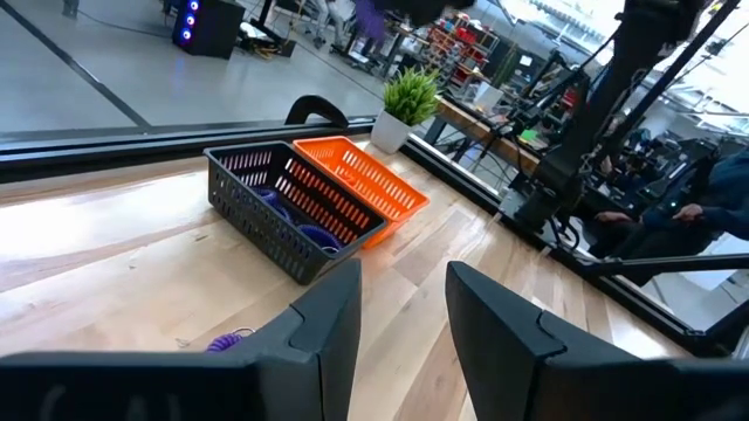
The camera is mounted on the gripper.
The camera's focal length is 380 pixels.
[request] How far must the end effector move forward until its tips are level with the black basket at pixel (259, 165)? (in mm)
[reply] 301 mm
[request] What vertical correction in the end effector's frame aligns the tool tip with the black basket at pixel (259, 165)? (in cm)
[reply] down: 3.3 cm
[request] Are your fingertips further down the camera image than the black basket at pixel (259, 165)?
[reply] yes
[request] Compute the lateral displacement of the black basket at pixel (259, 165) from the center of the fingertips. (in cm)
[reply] left: 13.8 cm
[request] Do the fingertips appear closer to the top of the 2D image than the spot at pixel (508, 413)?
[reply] yes
